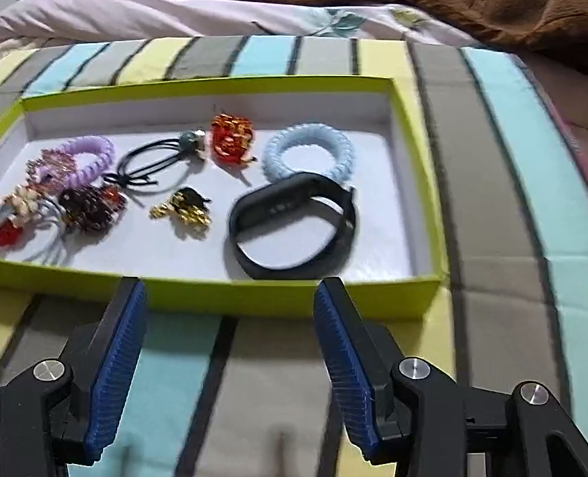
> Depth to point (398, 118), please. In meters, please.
0.240 m
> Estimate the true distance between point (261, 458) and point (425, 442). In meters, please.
0.099 m
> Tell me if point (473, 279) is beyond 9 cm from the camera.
Yes
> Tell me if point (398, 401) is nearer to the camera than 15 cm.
Yes
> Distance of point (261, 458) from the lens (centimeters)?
14.5 cm
